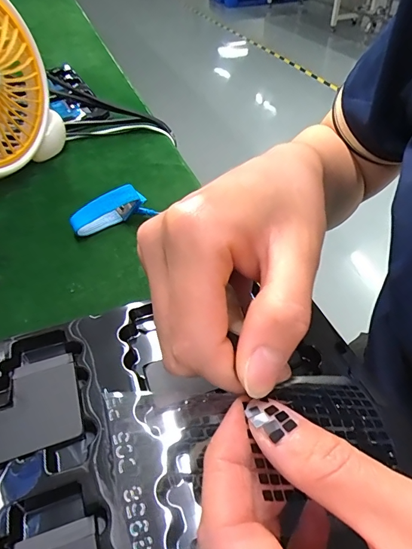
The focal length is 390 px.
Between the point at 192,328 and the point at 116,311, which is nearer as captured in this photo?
the point at 192,328

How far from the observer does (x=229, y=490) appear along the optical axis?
112mm

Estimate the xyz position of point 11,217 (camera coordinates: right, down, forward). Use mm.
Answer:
(-217, -64, 430)

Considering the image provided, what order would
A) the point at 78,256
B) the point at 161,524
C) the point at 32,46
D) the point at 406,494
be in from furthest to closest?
the point at 32,46, the point at 78,256, the point at 161,524, the point at 406,494

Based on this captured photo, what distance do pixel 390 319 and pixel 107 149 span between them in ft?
1.423

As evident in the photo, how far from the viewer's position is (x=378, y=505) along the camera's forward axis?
10.2cm

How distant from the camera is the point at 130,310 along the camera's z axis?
0.270 meters

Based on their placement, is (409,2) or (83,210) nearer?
(409,2)

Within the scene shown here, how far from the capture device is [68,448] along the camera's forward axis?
21.6 cm

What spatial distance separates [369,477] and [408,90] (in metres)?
0.249

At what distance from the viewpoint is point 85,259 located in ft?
1.232

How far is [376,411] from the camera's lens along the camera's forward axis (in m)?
0.169

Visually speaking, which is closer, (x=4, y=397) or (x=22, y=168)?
(x=4, y=397)

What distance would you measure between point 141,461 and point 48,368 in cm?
9.0

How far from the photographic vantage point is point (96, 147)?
545mm

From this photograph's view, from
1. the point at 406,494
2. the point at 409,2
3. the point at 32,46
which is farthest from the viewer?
the point at 32,46

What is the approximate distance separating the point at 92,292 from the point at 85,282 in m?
0.015

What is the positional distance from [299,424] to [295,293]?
4.2cm

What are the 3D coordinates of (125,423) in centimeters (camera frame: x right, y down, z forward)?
(-4.4, 8.2, 21.1)

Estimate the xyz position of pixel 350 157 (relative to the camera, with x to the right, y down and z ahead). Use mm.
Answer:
(125, -101, 334)

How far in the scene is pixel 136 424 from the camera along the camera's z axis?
21.1 cm

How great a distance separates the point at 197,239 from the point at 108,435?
13.4 cm

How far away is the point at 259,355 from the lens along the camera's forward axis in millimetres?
127
